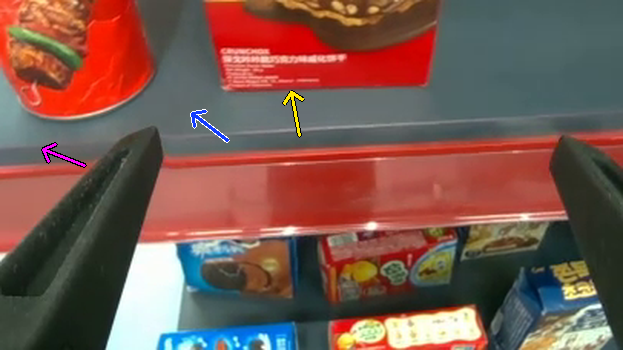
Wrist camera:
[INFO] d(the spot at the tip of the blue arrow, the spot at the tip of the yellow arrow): 4.3 cm
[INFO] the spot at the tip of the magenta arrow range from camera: 20.3 cm
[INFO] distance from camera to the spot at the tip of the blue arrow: 21.1 cm
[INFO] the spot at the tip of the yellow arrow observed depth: 21.6 cm
